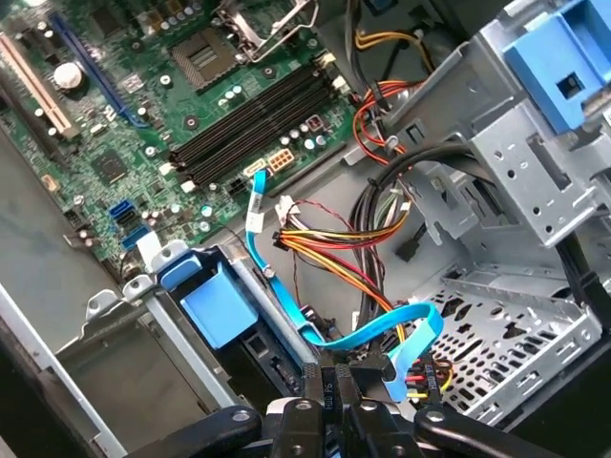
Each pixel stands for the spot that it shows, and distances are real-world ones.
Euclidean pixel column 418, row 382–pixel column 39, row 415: 0.150 m
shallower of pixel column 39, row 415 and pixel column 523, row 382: pixel column 39, row 415
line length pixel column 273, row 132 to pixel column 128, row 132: 0.114 m
